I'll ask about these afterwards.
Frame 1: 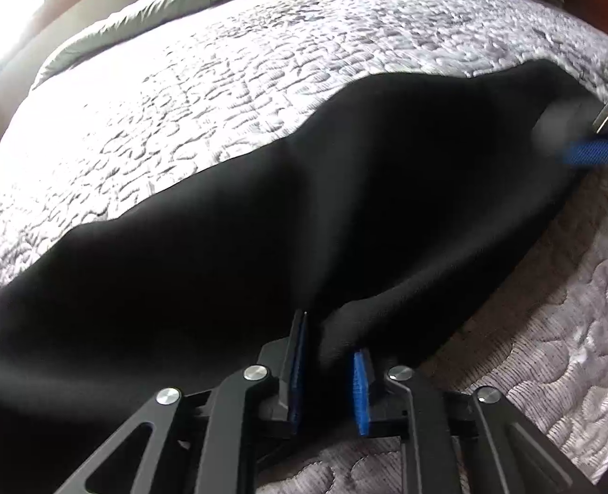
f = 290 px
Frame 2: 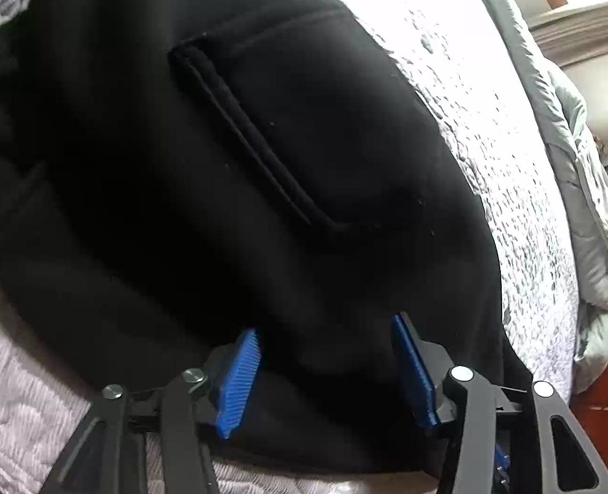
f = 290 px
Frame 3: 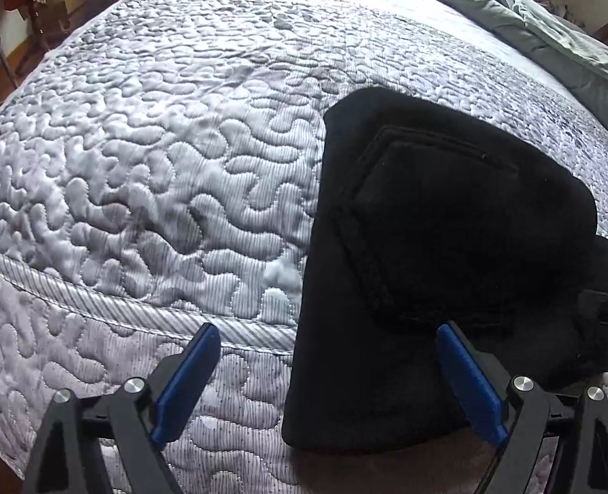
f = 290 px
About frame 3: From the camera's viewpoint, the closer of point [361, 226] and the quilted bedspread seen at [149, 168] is point [361, 226].
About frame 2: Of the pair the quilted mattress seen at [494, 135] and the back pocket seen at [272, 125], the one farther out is the quilted mattress.
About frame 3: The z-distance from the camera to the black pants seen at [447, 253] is 12.7 cm.
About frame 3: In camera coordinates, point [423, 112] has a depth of 13.6 cm.
